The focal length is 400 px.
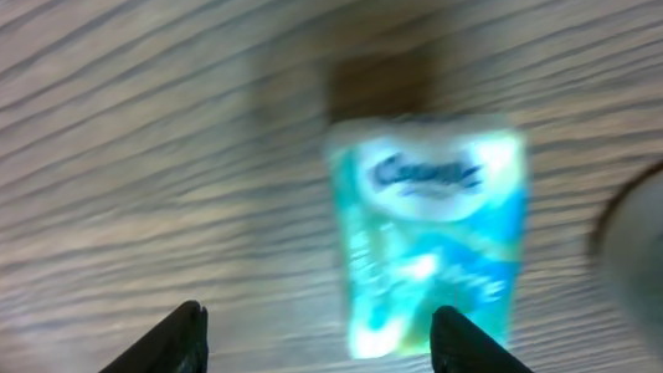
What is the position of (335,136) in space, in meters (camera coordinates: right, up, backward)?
(0.001, 0.016, -0.126)

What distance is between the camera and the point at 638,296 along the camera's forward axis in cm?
11.6

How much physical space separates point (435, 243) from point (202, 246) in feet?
0.283

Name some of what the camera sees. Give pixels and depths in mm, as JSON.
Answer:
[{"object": "packet", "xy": [427, 241], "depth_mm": 110}]

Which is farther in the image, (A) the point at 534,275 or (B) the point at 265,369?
(B) the point at 265,369

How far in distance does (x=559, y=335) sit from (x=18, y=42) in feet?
0.710

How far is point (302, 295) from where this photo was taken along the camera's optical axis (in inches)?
6.19

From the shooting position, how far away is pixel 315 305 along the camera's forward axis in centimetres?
15.9

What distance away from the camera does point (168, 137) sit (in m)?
0.132

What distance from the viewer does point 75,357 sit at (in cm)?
17.9

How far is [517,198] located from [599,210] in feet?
0.175

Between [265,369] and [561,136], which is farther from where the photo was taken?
[265,369]

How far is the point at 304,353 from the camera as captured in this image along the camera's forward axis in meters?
0.170

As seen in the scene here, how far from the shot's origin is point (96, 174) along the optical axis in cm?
14.0

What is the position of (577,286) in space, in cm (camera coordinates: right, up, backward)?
(9.1, -3.7, -14.8)

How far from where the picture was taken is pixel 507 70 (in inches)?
4.63

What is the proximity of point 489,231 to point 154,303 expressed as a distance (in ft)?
0.432

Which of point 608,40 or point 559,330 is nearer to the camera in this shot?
point 608,40
